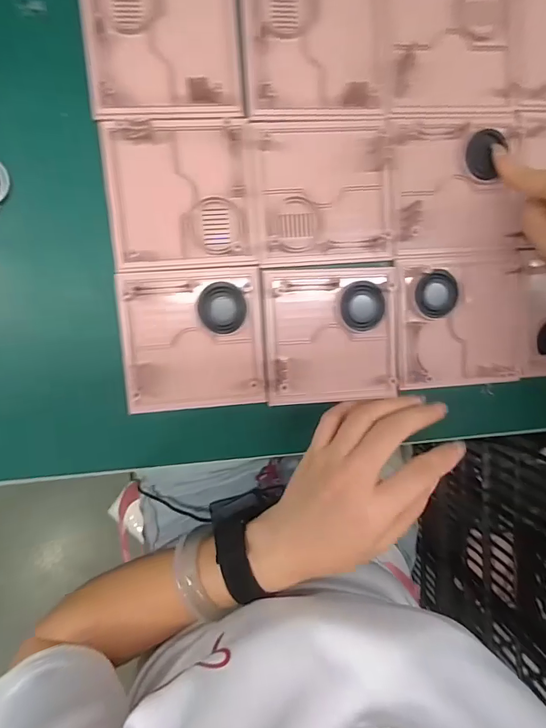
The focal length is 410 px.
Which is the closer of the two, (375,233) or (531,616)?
(375,233)

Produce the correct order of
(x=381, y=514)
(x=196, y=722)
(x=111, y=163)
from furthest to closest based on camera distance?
(x=111, y=163)
(x=381, y=514)
(x=196, y=722)

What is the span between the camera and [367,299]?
32.9 centimetres

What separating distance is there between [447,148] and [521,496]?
0.426 metres

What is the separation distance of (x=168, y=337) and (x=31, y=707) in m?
0.233

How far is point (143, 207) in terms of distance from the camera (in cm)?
30.9

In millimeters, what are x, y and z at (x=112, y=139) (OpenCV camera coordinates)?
(-117, -163, 300)

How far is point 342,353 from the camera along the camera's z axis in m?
0.338

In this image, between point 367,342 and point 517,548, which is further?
point 517,548

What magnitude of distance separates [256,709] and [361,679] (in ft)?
0.191

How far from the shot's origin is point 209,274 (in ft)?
1.056

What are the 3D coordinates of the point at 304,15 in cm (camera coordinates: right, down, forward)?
(2.4, -26.3, 31.1)

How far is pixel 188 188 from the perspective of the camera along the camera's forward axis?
311 mm

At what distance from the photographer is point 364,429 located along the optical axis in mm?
259

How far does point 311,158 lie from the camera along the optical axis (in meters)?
0.321

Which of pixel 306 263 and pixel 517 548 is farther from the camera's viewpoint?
pixel 517 548

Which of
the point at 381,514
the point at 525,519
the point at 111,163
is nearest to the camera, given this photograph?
the point at 381,514

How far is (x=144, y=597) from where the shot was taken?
33.3 cm

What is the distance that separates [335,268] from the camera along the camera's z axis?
1.099ft

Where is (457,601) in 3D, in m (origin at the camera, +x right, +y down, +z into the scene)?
(0.318, 0.410, 0.712)

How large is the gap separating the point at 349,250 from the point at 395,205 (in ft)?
0.172

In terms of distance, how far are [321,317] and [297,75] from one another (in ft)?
0.605

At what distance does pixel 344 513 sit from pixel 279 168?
25.3cm
